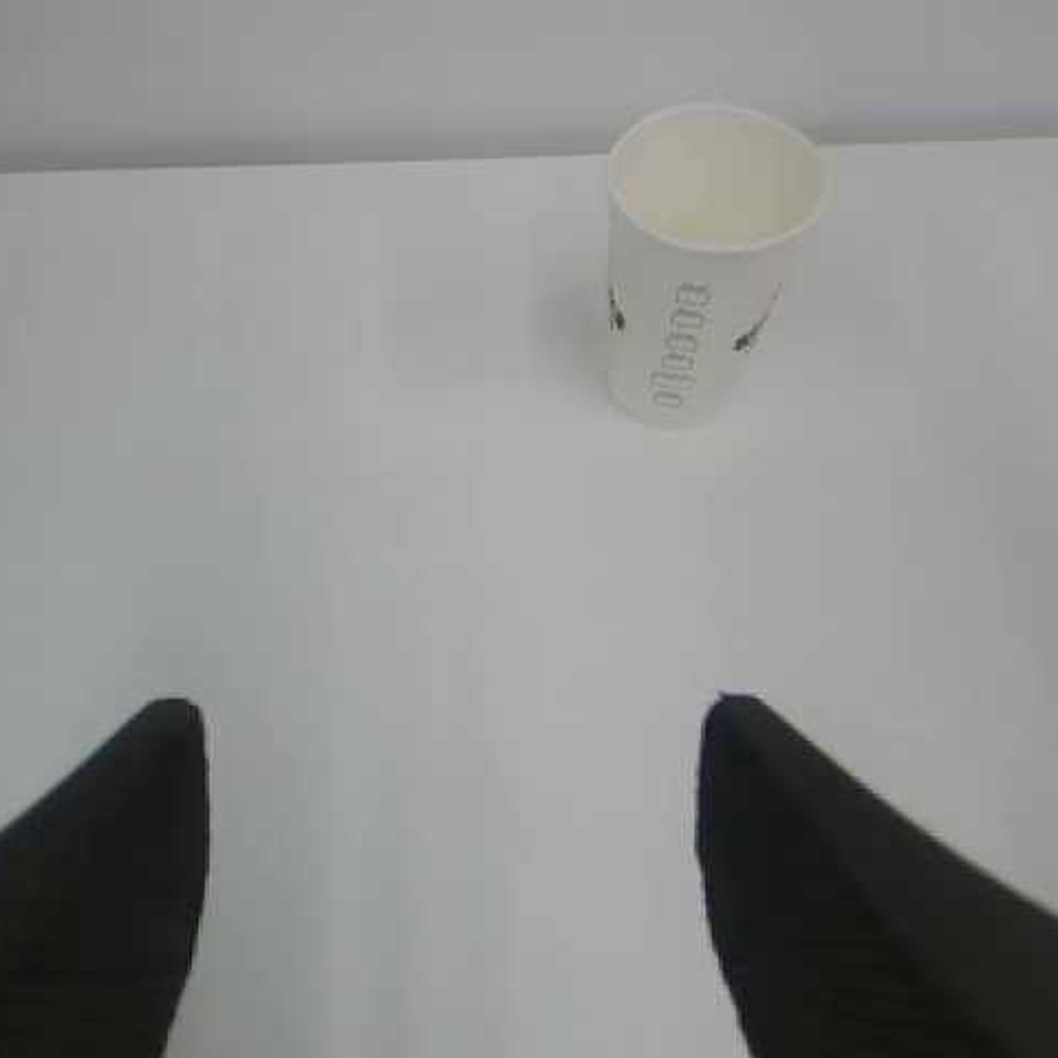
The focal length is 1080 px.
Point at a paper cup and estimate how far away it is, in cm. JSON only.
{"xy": [713, 186], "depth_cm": 46.8}
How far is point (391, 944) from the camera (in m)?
0.359
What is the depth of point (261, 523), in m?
0.469
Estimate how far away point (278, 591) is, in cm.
44.7
